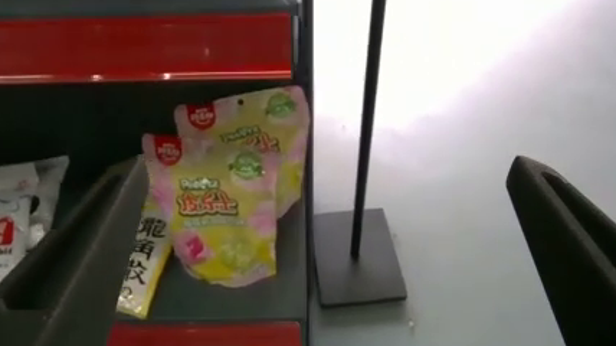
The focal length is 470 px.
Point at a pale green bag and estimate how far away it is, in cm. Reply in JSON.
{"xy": [226, 188], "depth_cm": 56.2}
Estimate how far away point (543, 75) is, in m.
1.822
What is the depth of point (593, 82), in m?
1.807
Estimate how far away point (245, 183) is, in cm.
55.3
